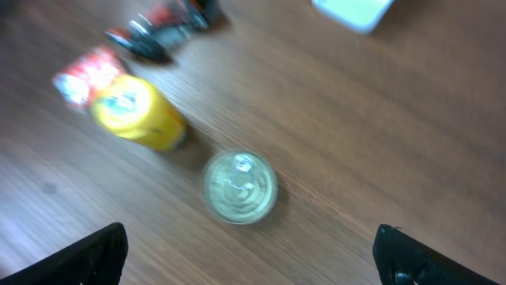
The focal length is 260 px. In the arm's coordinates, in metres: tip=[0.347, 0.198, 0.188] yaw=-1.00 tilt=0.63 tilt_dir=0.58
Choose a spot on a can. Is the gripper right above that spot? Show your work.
Can: at (239, 175)
Going straight down, the gripper lands at: (252, 210)
Gap right in the image ≈ -0.013 m
Gap up in the image ≈ 0.035 m
Image right, in the arm's axes = (cos(yaw), sin(yaw)) = (cos(-1.00), sin(-1.00)) = (0.540, -0.841)
Image up, in the arm's axes = (-sin(yaw), cos(yaw)) = (0.841, 0.540)
Move = gap right × image right + gap up × image up = -0.013 × (0.540, -0.841) + 0.035 × (0.841, 0.540) = (0.022, 0.030) m
Target = tip + move = (0.347, 0.198) + (0.022, 0.030) = (0.369, 0.228) m
Distance to move = √(0.022² + 0.030²) = 0.037 m
Lined up (within 0.02 m)? 0.037 ≥ 0.02, so no
